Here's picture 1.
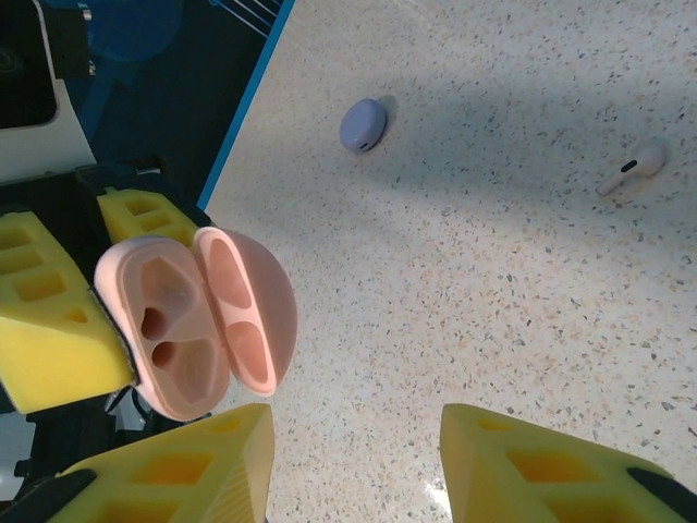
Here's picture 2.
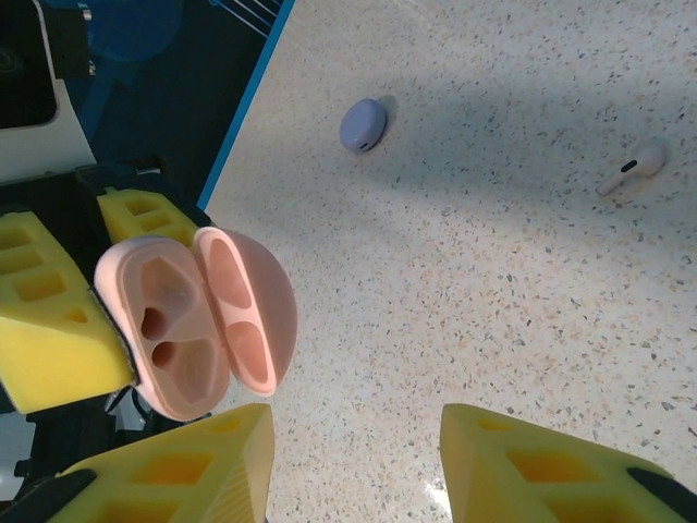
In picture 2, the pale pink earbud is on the right.
